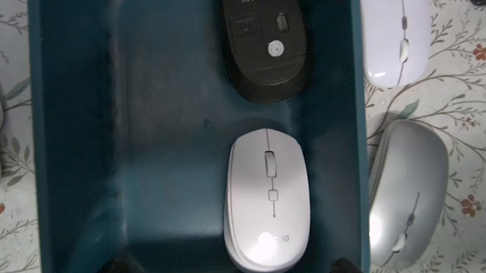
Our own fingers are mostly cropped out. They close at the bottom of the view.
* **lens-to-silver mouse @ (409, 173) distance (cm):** 17.4
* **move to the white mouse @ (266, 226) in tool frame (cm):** right 2.7, then down 3.0, then forward 5.0
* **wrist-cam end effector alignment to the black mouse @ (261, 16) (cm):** right 2.3, then up 8.4
